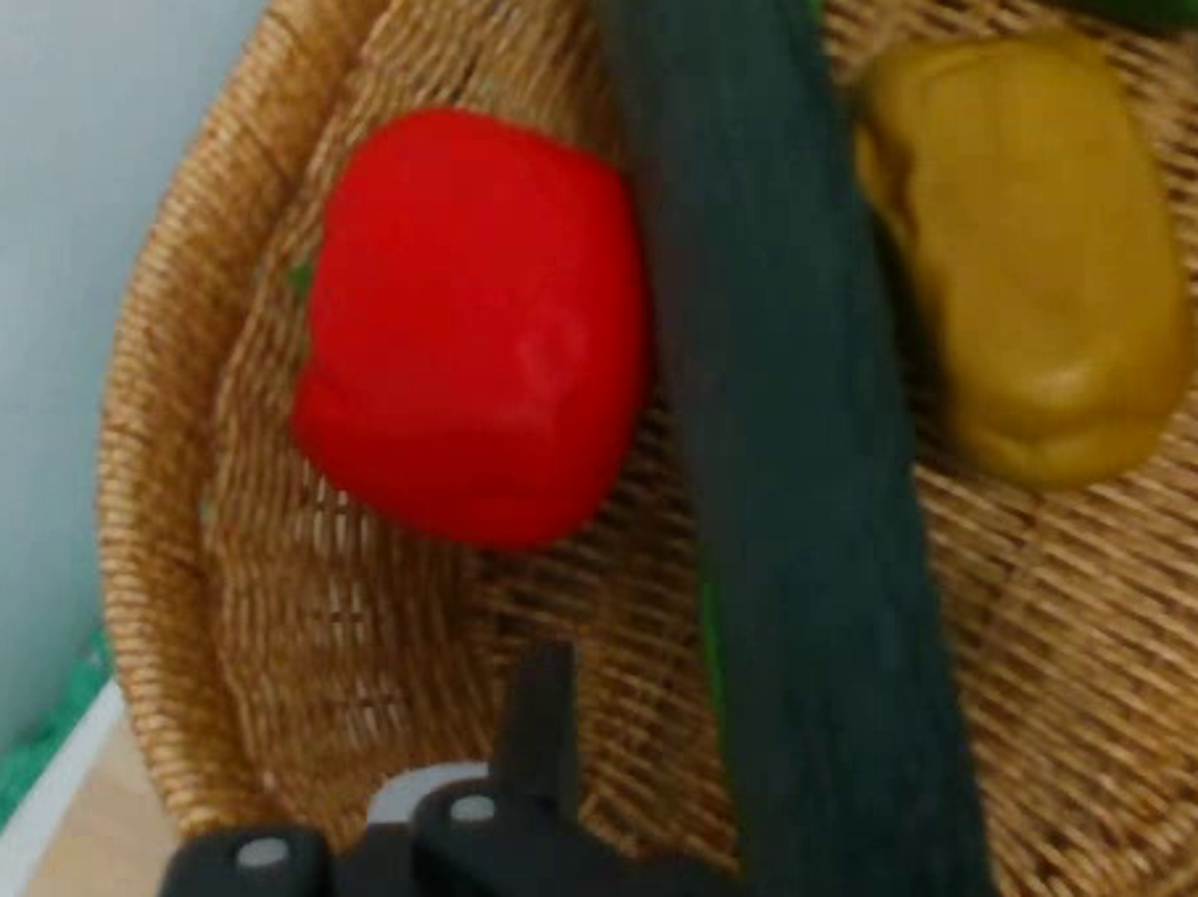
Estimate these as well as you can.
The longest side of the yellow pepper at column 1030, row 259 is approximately 88 mm.
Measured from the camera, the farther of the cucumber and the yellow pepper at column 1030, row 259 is the yellow pepper.
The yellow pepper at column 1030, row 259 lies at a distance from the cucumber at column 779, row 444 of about 68 mm.
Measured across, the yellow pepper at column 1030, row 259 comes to 47 mm.
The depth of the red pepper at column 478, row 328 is 275 mm.
